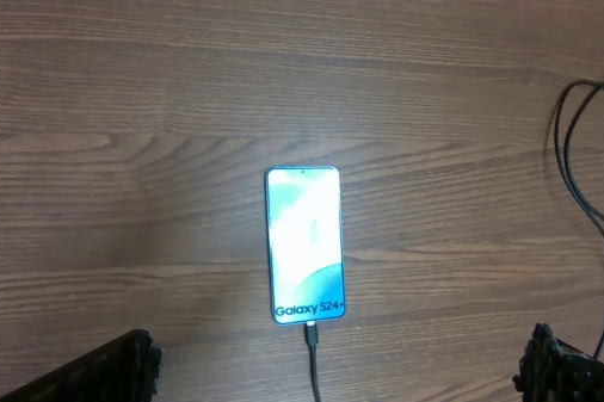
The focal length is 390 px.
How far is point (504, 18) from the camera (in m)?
0.493
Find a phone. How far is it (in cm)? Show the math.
Location: (301, 186)
Endpoints: (301, 167), (309, 320)
Size in the image = √((309 − 301)² + (320 − 167)²) = 153 px
Physical size ≈ 15.6 cm
Depth = focal length × physical size / size in the image = 390 × 15.6 / 153 = 39.8 cm
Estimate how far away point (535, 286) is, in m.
0.489
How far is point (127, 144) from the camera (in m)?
0.362
